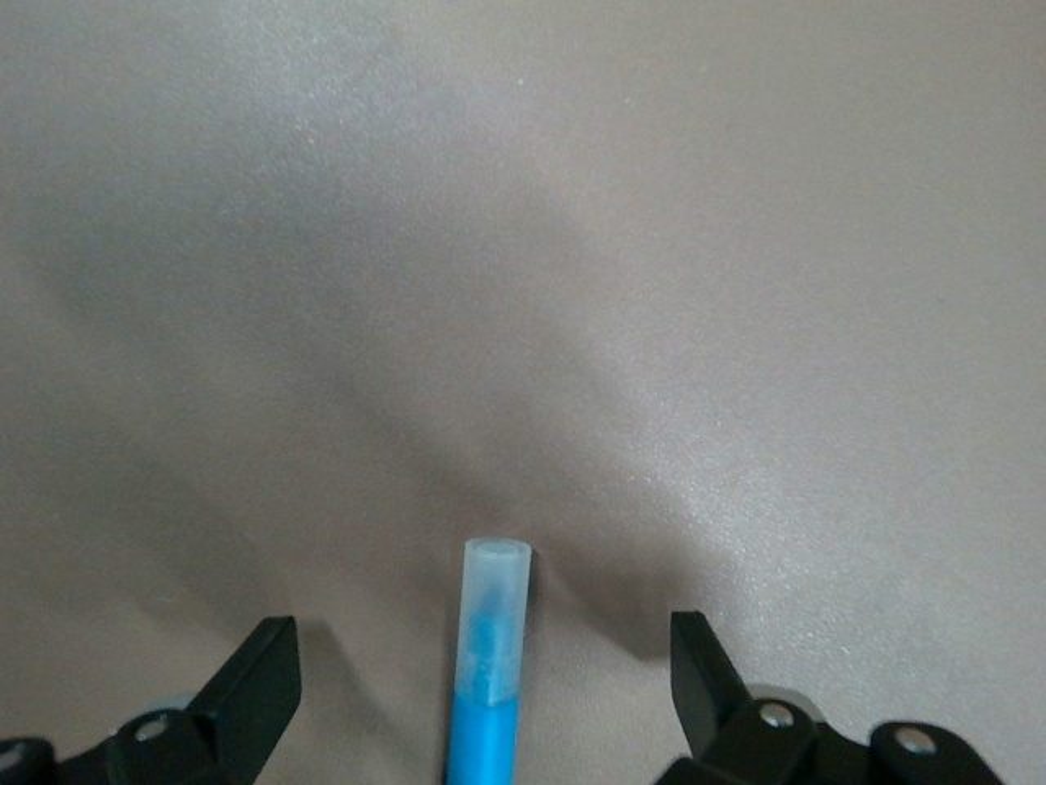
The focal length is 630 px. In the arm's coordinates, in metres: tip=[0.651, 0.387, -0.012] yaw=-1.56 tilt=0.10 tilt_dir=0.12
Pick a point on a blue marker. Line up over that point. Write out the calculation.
Blue marker: at (496, 579)
Spot straight below the gripper: (485, 625)
Error right in the picture ≈ 0.004 m
Error up in the picture ≈ 0.019 m
Picture right, in the arm's axes = (cos(yaw), sin(yaw)) = (cos(-1.56), sin(-1.56)) = (0.011, -1.000)
Picture up, in the arm's axes = (-sin(yaw), cos(yaw)) = (1.000, 0.011)
Move = error right · picture right + error up · picture up = 0.004 · (0.011, -1.000) + 0.019 · (1.000, 0.011) = (0.019, -0.004) m
New position = tip + move = (0.651, 0.387) + (0.019, -0.004) = (0.670, 0.383) m
Length of the move = √(0.019² + (-0.004)²) = 0.019 m
Already lined up (within 0.02 m)? 0.019 < 0.02, so yes
